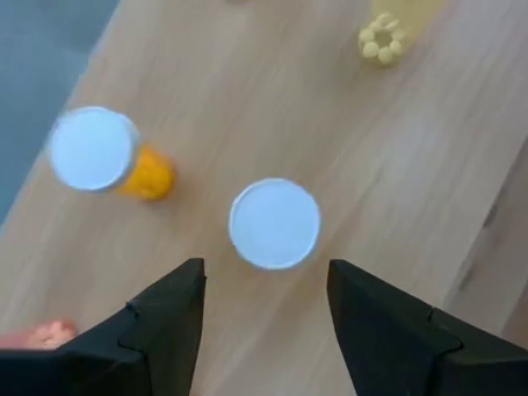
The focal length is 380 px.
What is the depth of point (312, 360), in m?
0.163
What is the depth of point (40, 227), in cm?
17.8
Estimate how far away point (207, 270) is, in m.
0.169
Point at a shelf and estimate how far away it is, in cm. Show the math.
Location: (446, 128)
Edge pixels: (80, 80), (461, 267)
Apparent span = √((461 − 80)² + (267 − 80)²) = 424 px
Real span ≈ 19.2 cm
Depth = focal length × real span ÷ apparent span = 380 × 19.2 ÷ 424 = 17.2 cm
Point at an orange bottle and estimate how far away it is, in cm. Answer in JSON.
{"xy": [273, 223], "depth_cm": 10.9}
